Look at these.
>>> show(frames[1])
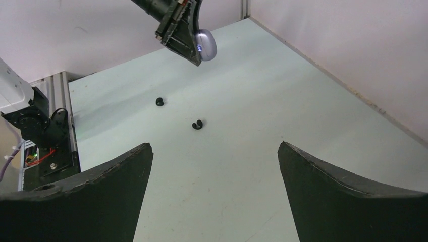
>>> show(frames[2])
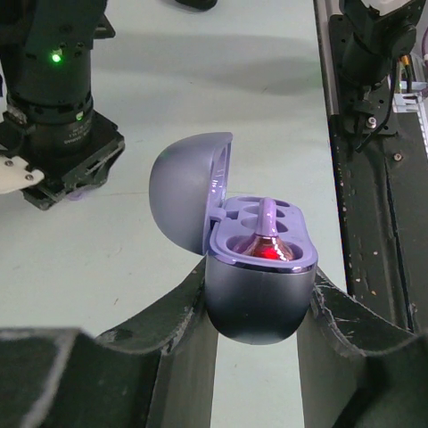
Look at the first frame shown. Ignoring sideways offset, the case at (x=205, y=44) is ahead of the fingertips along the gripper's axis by 30.9 centimeters.
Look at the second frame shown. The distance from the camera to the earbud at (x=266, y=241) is 9.2 centimeters.
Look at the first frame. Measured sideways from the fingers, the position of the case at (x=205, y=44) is 2.0 centimeters left.
